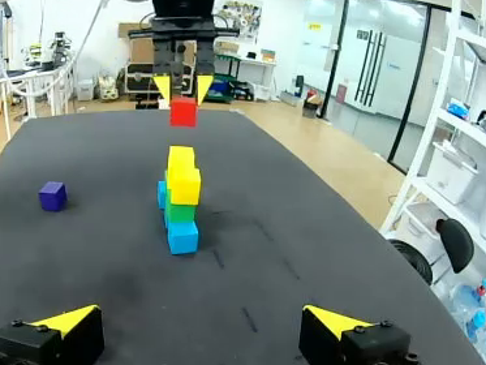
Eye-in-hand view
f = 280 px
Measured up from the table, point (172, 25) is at 0.246 m.
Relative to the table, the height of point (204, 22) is 0.253 m.
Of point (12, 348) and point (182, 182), point (12, 348) is higher.
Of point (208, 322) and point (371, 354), point (208, 322) is lower.
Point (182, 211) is 0.046 m above the table.
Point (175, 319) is 0.000 m above the table.
